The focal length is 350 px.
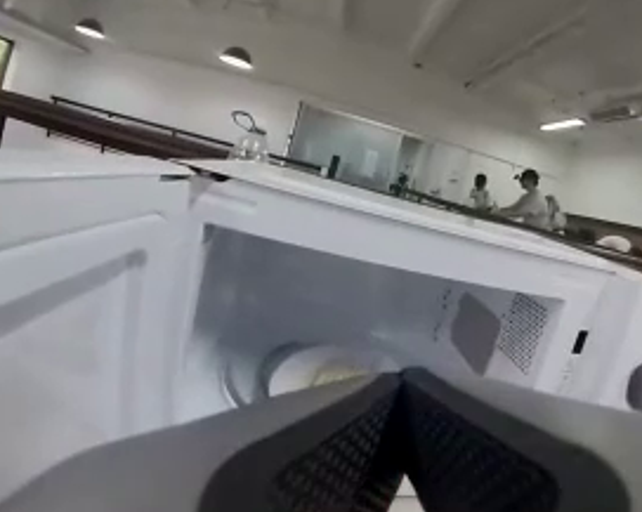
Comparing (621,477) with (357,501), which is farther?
(357,501)

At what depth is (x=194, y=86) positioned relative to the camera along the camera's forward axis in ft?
14.222

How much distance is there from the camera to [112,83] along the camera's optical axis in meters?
4.342

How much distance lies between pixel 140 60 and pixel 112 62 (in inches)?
17.59

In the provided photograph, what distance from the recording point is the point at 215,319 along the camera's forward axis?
0.418 meters

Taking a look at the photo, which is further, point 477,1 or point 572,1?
point 477,1

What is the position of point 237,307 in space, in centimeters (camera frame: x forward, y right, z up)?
(47.1, -10.9, -6.8)

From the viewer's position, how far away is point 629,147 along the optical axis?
3672mm

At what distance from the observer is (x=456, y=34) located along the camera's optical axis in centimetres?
319.8

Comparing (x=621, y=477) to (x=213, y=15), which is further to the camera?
(x=213, y=15)

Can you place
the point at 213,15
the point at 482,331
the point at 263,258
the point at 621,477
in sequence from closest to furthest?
the point at 621,477 < the point at 482,331 < the point at 263,258 < the point at 213,15

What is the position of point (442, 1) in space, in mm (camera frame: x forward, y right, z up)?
(2736, 1104, 2445)

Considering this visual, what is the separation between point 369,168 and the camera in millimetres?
4409

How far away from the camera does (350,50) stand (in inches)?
163.18

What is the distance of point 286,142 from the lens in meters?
4.462

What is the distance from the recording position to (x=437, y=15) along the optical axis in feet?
9.802

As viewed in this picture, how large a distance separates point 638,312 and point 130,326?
13.55 inches

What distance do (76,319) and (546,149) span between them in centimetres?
550.8

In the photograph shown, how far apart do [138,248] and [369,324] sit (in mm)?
399

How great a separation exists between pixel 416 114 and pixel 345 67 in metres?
1.132

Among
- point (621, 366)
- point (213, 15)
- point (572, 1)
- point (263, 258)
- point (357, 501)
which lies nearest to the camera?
point (357, 501)

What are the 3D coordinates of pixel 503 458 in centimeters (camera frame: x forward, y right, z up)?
(6.7, 3.7, -4.5)

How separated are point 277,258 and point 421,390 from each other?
1.323ft
